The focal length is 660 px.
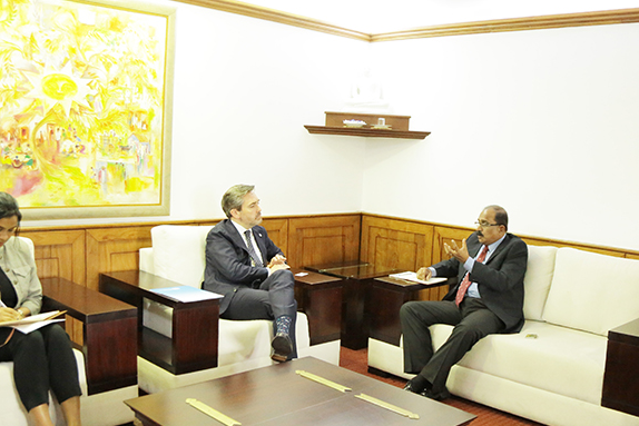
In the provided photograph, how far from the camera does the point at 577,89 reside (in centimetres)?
449

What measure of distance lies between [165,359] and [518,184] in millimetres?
2765

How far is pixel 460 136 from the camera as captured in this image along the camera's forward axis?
5212 millimetres

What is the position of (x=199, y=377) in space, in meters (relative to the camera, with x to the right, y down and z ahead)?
(-0.67, 0.93, 3.76)

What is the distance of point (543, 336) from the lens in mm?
3875

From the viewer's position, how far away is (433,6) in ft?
17.2

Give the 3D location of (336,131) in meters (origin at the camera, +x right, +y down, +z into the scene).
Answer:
(0.15, -0.67, 5.48)

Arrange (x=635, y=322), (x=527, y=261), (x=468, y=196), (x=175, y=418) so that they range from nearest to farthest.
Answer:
(x=175, y=418)
(x=635, y=322)
(x=527, y=261)
(x=468, y=196)

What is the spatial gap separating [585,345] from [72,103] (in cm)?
339

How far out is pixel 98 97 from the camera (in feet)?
14.0

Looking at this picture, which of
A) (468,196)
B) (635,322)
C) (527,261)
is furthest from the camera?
(468,196)

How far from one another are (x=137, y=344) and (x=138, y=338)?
1.08ft

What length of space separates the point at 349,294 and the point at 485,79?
1.96 meters

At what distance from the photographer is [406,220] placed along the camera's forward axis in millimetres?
5571

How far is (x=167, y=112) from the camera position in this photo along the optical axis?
4.59 meters

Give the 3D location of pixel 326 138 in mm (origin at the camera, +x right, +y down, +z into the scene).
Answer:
(68, -633, 5654)

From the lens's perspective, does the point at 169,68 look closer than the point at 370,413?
No

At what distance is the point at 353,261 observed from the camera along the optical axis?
19.2ft

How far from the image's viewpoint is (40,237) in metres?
4.08

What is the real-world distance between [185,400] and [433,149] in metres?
3.26

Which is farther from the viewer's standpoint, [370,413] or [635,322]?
[635,322]

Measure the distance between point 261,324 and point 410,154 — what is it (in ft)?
7.37

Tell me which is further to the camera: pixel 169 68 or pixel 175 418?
pixel 169 68
